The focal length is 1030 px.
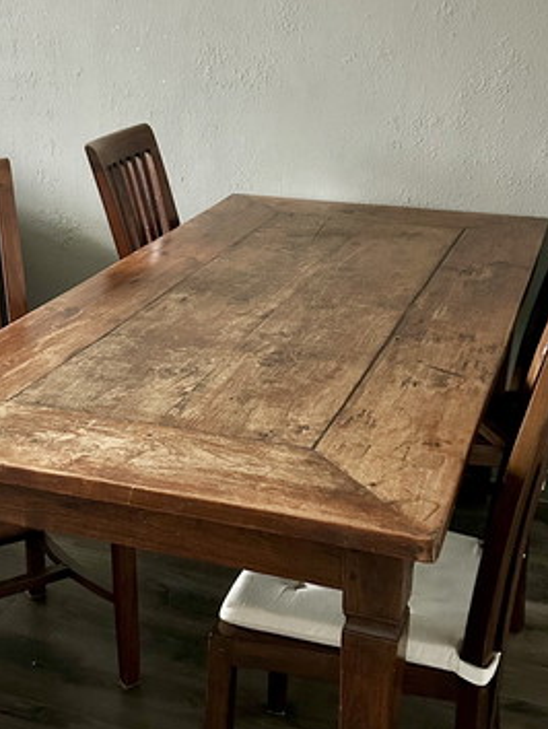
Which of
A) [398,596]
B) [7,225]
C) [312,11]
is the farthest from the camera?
[312,11]

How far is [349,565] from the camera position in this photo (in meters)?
1.22

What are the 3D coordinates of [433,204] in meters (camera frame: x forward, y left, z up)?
(2.69, -0.41, 0.41)

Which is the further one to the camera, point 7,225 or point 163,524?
point 7,225

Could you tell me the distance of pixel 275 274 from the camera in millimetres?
2051

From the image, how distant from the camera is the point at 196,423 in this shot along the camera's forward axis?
1.38 meters

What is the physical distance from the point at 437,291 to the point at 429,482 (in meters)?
0.79

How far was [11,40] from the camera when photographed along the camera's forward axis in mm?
2879

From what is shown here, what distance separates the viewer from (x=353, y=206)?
104 inches

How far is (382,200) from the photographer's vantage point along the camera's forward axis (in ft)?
8.94

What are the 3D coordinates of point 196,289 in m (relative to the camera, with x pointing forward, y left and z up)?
(1.94, 0.15, 0.14)

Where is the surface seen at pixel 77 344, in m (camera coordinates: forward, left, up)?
(1.65, 0.32, 0.03)

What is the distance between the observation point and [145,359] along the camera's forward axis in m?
1.59

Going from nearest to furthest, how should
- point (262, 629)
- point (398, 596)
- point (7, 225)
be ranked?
1. point (398, 596)
2. point (262, 629)
3. point (7, 225)

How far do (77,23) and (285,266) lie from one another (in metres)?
1.17

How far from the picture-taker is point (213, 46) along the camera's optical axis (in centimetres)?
272

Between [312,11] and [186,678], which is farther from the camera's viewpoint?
[312,11]

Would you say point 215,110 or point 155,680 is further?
point 215,110

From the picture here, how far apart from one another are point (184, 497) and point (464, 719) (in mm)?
569

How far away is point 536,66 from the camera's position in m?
2.50

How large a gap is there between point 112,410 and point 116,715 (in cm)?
80

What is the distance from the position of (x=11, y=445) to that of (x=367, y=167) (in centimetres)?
164

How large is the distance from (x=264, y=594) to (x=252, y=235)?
1039mm
